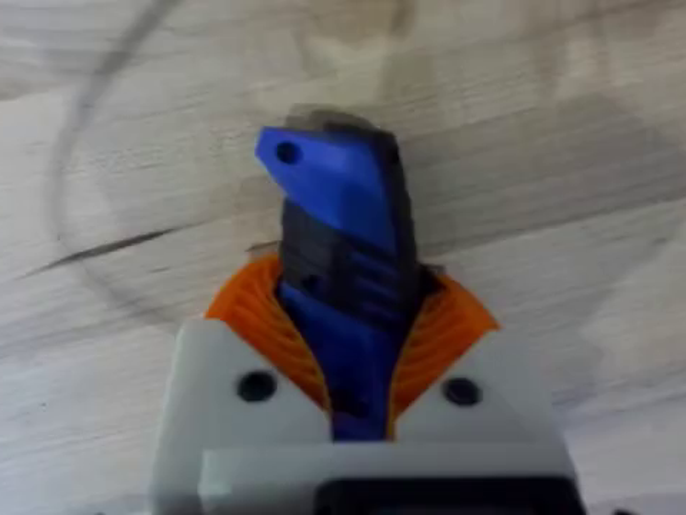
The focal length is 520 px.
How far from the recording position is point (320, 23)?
0.168m

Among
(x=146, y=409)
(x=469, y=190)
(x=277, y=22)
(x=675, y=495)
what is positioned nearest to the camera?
(x=277, y=22)

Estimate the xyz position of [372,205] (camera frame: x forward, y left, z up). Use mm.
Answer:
(169, -10, 17)

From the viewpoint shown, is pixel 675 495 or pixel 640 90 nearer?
pixel 640 90

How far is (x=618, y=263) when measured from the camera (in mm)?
201

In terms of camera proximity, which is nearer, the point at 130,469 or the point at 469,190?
the point at 469,190

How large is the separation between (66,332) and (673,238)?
23.8cm

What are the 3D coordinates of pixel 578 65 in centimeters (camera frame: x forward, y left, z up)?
(17.4, -7.9, 6.5)

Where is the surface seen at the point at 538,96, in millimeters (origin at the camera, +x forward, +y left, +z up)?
(178, -67, 55)

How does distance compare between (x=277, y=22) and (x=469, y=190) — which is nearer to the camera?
(x=277, y=22)

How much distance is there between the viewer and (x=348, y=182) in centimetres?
16.9

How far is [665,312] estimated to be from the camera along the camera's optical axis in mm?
208

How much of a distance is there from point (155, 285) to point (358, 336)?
0.082m

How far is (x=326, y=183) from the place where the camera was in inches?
6.70

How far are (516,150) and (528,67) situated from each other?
0.092 feet

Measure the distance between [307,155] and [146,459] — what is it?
0.505 feet

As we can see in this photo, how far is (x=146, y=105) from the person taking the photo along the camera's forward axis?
17.7 centimetres

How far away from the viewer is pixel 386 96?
0.177 metres

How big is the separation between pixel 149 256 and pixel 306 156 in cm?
7.3

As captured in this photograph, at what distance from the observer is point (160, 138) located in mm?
181

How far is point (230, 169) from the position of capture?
18.5 cm

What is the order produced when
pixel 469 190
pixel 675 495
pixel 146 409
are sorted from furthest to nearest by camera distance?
pixel 675 495
pixel 146 409
pixel 469 190

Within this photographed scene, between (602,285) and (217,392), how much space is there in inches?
6.01
